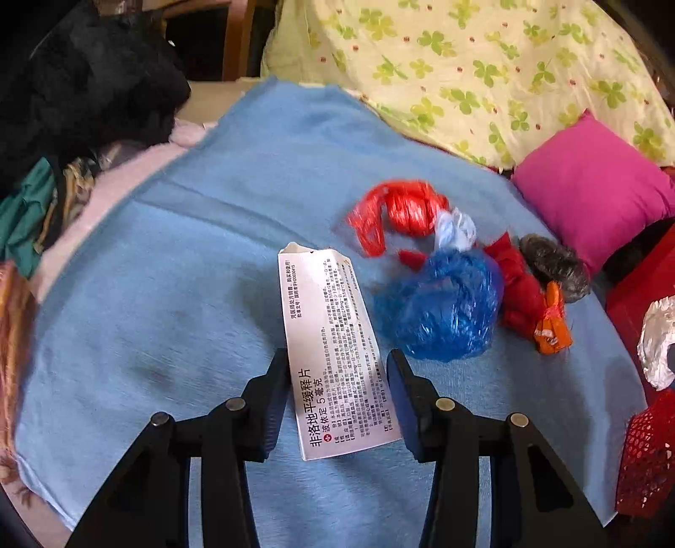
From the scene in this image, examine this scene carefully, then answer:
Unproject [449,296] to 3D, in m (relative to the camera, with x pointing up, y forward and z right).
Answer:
(-0.004, 0.131, 0.062)

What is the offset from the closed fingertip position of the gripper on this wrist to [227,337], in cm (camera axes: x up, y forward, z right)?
(0.3, 2.6, -7.1)

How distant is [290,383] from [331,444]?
0.03 metres

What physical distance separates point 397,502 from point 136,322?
0.21 metres

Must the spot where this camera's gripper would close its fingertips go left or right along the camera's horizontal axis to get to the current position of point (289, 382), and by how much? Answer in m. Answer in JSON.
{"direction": "left", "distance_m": 0.020}

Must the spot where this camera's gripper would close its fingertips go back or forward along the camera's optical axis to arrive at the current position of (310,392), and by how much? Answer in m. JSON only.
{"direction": "back", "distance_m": 0.031}

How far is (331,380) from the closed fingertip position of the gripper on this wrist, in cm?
2.8

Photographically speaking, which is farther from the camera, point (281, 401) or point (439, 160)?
point (439, 160)

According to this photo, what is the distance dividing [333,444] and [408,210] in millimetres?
207

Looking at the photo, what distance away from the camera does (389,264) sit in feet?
0.76

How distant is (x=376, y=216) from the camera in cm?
22.0

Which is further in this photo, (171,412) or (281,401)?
(171,412)

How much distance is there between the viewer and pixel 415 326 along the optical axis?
5.30 inches

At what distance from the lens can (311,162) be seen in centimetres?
33.3

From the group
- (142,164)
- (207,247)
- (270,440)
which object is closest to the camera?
(270,440)

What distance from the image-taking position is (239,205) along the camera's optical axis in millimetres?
243

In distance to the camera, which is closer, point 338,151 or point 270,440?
point 270,440

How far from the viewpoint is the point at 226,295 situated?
0.18m

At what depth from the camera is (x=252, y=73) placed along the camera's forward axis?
628 millimetres

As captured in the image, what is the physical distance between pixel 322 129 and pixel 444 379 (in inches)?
17.42

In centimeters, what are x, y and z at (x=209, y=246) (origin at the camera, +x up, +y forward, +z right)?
(3.7, 20.0, -10.8)

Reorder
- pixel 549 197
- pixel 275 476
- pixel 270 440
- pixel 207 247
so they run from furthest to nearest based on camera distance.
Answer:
pixel 549 197 > pixel 207 247 > pixel 275 476 > pixel 270 440

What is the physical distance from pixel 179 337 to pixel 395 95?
74.7 cm

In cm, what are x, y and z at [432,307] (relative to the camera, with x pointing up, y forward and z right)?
(-1.0, 13.2, 5.2)

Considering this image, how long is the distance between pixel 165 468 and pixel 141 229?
0.798 ft

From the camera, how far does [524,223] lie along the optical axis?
35.7cm

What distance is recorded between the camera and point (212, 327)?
15.8 centimetres
